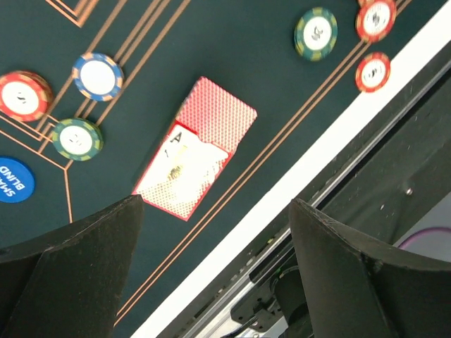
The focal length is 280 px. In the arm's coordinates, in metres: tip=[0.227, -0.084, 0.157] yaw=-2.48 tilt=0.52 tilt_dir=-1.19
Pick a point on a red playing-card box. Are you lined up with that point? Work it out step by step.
Red playing-card box: pixel (212, 122)
Where the gripper would land: (200, 140)
Offset right in the image: about 0.012 m
Offset up in the image: about 0.016 m
Image right, in the arm's axes = (cos(yaw), sin(yaw)) = (cos(-2.48), sin(-2.48)) = (-0.789, -0.614)
Image up, in the arm's axes = (-sin(yaw), cos(yaw)) = (0.614, -0.789)
Move = offset right * image right + offset up * image up = 0.012 * (-0.789, -0.614) + 0.016 * (0.614, -0.789) = (0.000, -0.020) m
Goal = tip + move = (0.227, -0.084) + (0.000, -0.020) = (0.227, -0.104) m
Distance to move = sqrt(0.000^2 + (-0.020)^2) = 0.02000 m
Lined up (within 0.02 m)? 0.02000 >= 0.02, so no
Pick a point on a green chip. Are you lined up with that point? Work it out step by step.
Green chip: pixel (317, 28)
Where the gripper would land: (200, 140)
Offset right in the image: about 0.109 m
Offset up in the image: about 0.100 m
Image right, in the arm's axes = (cos(yaw), sin(yaw)) = (cos(-2.48), sin(-2.48)) = (-0.789, -0.614)
Image up, in the arm's axes = (-sin(yaw), cos(yaw)) = (0.614, -0.789)
Move = offset right * image right + offset up * image up = 0.109 * (-0.789, -0.614) + 0.100 * (0.614, -0.789) = (-0.025, -0.146) m
Goal = tip + move = (0.227, -0.084) + (-0.025, -0.146) = (0.202, -0.230) m
Distance to move = sqrt((-0.025)^2 + (-0.146)^2) = 0.148 m
Lined up (within 0.02 m)? 0.148 >= 0.02, so no
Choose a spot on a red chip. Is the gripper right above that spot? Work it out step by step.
Red chip: pixel (373, 70)
Where the gripper would land: (200, 140)
Offset right in the image: about 0.183 m
Offset up in the image: about 0.064 m
Image right, in the arm's axes = (cos(yaw), sin(yaw)) = (cos(-2.48), sin(-2.48)) = (-0.789, -0.614)
Image up, in the arm's axes = (-sin(yaw), cos(yaw)) = (0.614, -0.789)
Move = offset right * image right + offset up * image up = 0.183 * (-0.789, -0.614) + 0.064 * (0.614, -0.789) = (-0.105, -0.163) m
Goal = tip + move = (0.227, -0.084) + (-0.105, -0.163) = (0.122, -0.247) m
Distance to move = sqrt((-0.105)^2 + (-0.163)^2) = 0.194 m
Lined up (within 0.02 m)? 0.194 >= 0.02, so no
